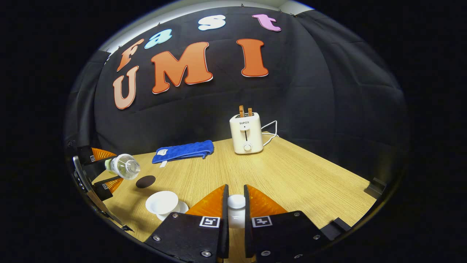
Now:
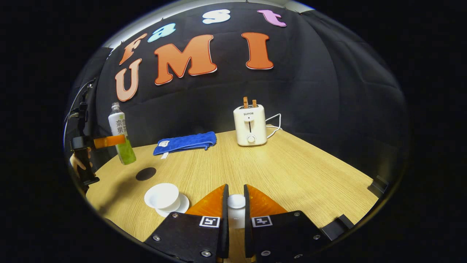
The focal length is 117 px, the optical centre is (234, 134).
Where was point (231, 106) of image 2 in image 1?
[228, 114]
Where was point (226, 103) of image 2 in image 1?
[222, 112]
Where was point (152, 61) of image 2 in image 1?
[149, 69]
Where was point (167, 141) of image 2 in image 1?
[165, 150]
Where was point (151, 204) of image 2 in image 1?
[152, 210]
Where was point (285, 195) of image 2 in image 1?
[281, 200]
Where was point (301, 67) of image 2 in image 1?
[296, 73]
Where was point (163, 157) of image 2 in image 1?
[162, 166]
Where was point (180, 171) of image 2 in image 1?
[178, 180]
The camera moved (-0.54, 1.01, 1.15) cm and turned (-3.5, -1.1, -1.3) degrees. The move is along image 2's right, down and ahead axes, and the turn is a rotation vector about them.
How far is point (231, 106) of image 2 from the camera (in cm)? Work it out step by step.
In image 1: (228, 114)
Lens distortion: small
Without the rotation = (228, 114) rotated by (3.5, 1.1, 1.3) degrees = (231, 106)
Shift in x = 231 - 231 = 0 px, too small to triangulate
Depth by eye ≈ 65.5 cm
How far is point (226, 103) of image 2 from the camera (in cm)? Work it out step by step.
In image 1: (222, 112)
Lens distortion: too large to triangulate
Depth by eye ≈ 64.4 cm
